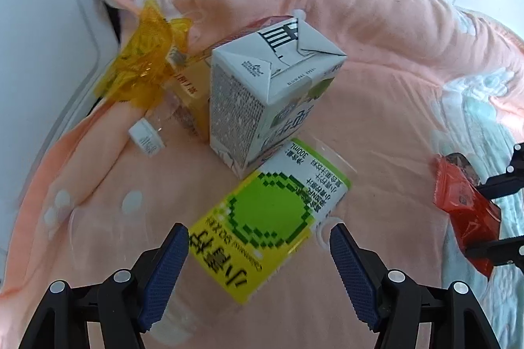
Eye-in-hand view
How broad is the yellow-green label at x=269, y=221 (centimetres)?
roughly 4.9cm
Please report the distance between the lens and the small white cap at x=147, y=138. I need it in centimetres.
roughly 16.6cm
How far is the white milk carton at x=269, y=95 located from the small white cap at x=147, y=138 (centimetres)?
roughly 10.9cm
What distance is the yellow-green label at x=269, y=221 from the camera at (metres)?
roughly 0.132m
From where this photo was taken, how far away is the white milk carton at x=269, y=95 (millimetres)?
roughly 101mm
